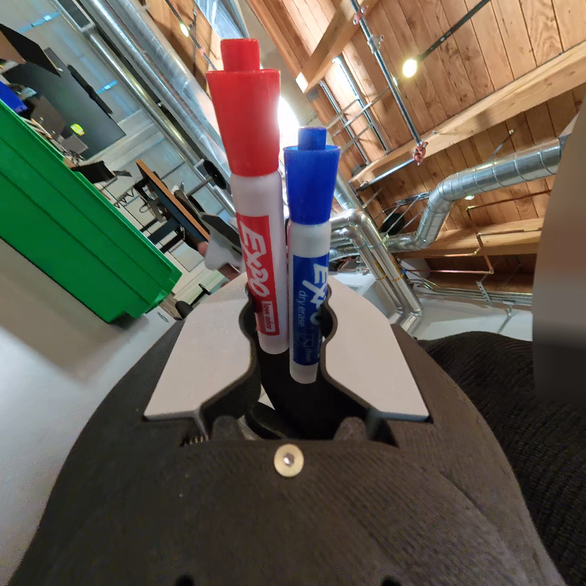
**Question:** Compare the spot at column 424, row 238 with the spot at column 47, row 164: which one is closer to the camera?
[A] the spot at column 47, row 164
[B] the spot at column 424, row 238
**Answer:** A

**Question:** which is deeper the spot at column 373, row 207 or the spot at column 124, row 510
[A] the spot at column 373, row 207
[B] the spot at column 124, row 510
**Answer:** A

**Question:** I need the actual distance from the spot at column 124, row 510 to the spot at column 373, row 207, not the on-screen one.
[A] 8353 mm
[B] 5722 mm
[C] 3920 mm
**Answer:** C

